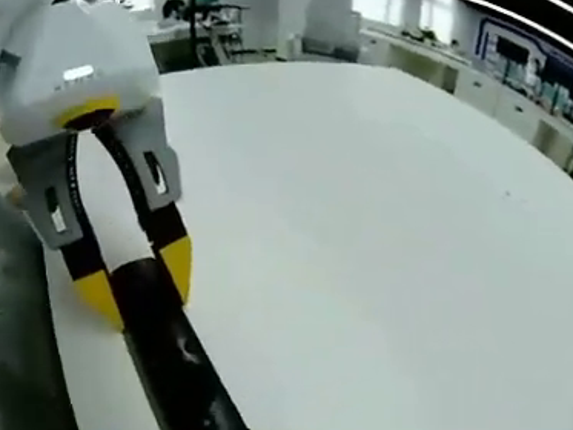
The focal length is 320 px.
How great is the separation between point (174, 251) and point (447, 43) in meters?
4.54

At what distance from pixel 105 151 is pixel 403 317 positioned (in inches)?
16.08

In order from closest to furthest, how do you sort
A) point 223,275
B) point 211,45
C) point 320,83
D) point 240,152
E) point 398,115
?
point 223,275, point 240,152, point 398,115, point 320,83, point 211,45

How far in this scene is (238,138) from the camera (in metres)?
0.43

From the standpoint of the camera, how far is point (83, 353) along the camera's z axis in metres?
0.18

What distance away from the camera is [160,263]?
0.21 m

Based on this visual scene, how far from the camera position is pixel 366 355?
21.0 cm

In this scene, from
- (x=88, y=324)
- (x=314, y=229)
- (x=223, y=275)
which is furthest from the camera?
(x=314, y=229)

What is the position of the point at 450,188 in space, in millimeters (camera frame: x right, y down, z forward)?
(233, -47, 417)

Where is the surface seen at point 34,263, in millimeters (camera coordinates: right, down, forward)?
(-237, 37, 238)

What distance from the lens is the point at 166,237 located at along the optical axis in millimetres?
198

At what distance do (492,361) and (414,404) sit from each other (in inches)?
3.74

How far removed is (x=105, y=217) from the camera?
28.8 centimetres

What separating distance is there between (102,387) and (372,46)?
2730 millimetres

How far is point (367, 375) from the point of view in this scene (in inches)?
7.78

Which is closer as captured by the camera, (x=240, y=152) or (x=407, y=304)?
(x=407, y=304)

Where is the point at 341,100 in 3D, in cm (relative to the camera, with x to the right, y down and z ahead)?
(11.8, -23.3, 62.5)

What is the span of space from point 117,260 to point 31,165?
5.10 inches

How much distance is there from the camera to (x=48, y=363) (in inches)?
7.18

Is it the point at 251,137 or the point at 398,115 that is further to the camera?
the point at 398,115

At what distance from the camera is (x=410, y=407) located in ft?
0.60

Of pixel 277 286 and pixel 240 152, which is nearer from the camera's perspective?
pixel 277 286

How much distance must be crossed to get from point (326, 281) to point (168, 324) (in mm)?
128
